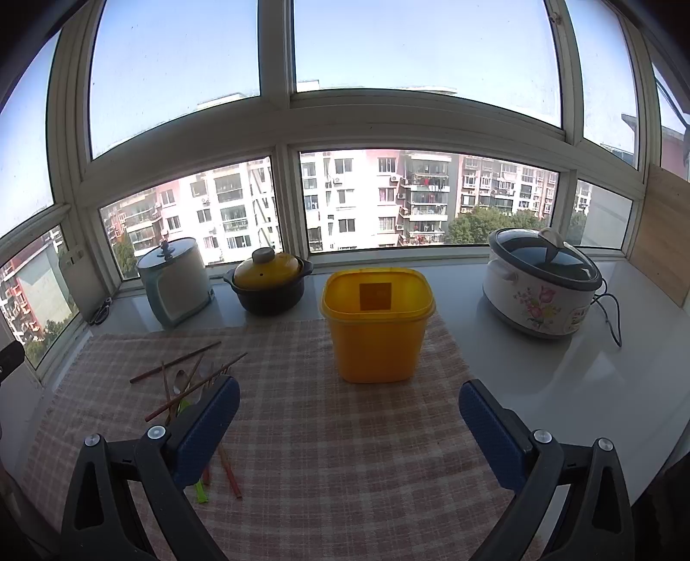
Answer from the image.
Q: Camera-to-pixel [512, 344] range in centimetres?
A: 43.2 centimeters
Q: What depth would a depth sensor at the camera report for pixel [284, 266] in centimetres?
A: 53.0 centimeters
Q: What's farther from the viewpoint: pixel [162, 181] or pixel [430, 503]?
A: pixel [162, 181]
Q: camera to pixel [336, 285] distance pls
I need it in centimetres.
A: 38.4 centimeters
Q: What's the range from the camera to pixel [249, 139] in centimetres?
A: 48.5 centimeters
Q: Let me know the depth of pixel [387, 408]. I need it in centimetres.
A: 35.2 centimeters
